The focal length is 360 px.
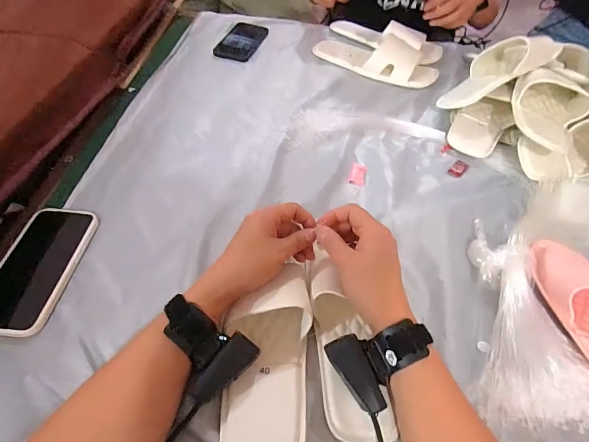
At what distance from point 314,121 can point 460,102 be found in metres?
0.270

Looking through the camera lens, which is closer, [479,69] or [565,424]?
[565,424]

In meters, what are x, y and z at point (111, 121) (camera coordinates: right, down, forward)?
(-0.317, -0.172, 0.619)

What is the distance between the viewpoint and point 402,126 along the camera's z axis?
2.153ft

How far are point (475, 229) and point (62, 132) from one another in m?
0.584

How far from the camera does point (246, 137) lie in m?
0.602

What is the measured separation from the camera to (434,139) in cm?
63.6

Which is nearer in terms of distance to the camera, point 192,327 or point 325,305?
point 192,327

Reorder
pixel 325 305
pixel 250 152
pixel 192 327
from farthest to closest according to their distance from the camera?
pixel 250 152
pixel 325 305
pixel 192 327

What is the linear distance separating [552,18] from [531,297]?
1145 millimetres

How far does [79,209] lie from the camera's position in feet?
1.571

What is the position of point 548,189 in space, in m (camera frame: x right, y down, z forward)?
(0.394, -0.048, 0.552)

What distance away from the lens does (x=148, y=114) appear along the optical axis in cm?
60.8

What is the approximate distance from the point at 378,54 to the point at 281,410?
2.303 ft

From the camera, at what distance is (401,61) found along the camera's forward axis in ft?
2.439

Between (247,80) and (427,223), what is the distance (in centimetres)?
45.4

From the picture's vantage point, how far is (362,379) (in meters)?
0.332

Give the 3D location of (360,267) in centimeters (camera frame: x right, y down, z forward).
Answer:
(6.4, 4.6, 34.5)

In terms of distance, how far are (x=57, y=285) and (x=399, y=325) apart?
375 mm

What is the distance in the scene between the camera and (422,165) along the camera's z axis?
594 mm

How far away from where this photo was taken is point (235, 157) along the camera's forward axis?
571 millimetres

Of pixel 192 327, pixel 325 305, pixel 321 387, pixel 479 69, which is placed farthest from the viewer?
pixel 479 69
